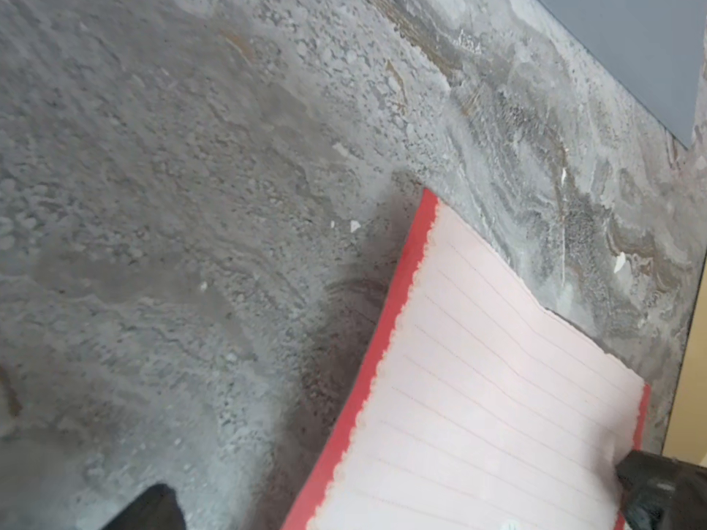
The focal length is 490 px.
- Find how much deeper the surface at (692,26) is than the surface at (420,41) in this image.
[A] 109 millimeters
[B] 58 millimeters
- [A]
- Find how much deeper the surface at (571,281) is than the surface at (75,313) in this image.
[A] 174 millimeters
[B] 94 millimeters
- [B]
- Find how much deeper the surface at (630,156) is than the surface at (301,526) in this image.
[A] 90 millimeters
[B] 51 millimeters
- [A]
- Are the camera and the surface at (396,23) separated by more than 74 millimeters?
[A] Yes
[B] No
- [A]
